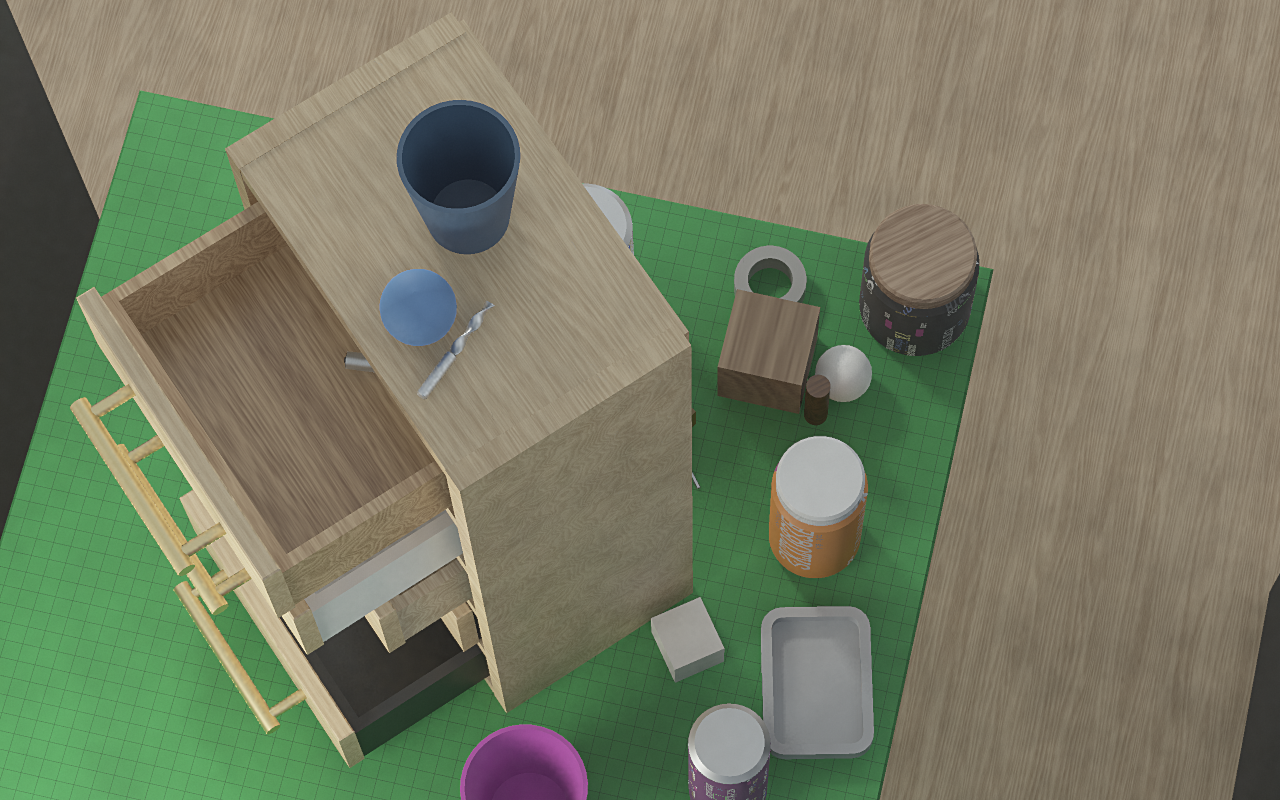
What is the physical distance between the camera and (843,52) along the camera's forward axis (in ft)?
10.509

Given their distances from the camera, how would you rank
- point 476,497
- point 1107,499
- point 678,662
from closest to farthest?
point 476,497
point 678,662
point 1107,499

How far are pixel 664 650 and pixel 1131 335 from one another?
0.908m

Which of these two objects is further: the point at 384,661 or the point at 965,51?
the point at 965,51

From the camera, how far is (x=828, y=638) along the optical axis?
7.749ft

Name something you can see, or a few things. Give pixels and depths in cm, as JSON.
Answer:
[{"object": "cylinder", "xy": [817, 400], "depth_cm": 236.8}, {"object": "tray", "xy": [817, 682], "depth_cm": 235.2}]

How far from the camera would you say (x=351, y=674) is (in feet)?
7.688

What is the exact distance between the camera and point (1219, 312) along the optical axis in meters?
3.110

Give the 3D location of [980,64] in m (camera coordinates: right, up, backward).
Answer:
(0.317, 0.312, -3.197)

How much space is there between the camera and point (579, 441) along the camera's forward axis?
1.943 metres

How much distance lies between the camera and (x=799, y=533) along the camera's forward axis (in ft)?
7.500

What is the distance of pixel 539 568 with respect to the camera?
2107mm

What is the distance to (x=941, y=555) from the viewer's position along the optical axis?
119.58 inches

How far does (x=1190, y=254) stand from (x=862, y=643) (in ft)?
2.970

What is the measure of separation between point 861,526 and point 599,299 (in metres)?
0.460

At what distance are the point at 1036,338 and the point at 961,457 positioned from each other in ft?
0.439

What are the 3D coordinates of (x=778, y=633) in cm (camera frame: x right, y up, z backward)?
(9.5, -16.1, -236.4)

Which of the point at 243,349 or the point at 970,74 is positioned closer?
the point at 243,349
